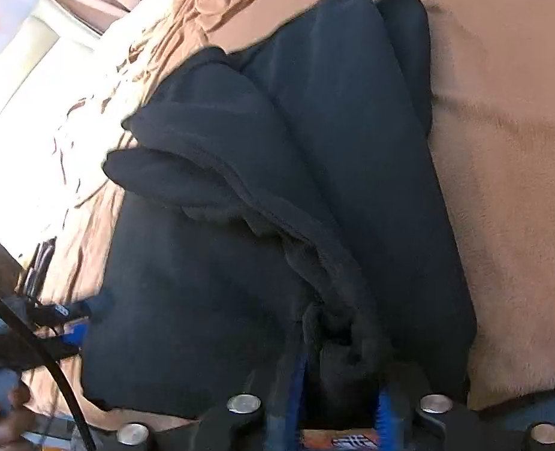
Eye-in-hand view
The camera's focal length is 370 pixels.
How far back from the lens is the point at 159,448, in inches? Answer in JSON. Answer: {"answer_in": 2.6}
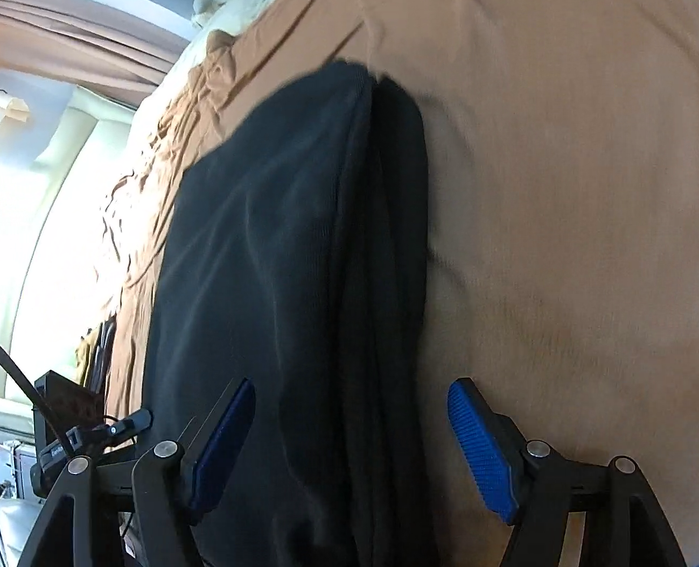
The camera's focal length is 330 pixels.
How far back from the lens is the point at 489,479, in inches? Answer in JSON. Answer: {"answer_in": 2.9}
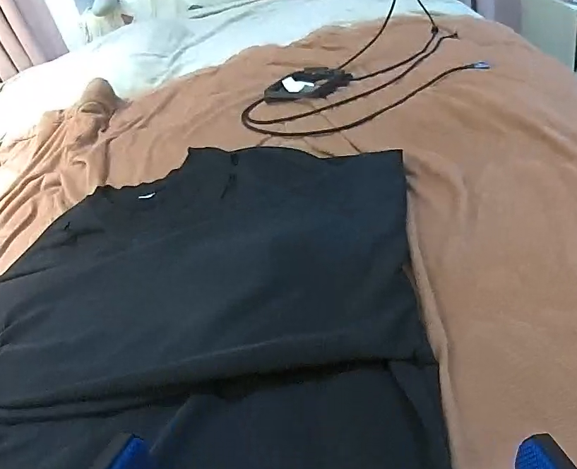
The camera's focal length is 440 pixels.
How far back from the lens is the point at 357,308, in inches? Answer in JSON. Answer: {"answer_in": 11.6}
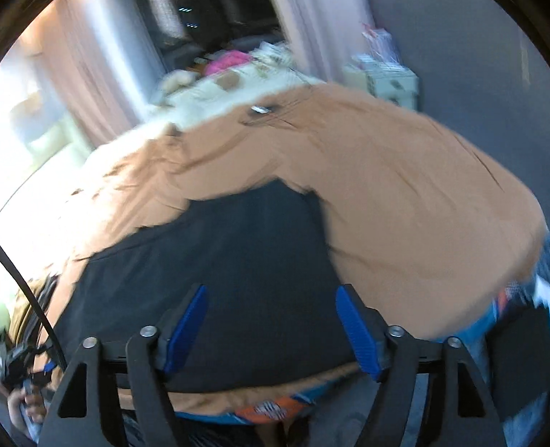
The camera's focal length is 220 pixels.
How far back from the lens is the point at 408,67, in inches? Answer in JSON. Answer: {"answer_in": 43.4}
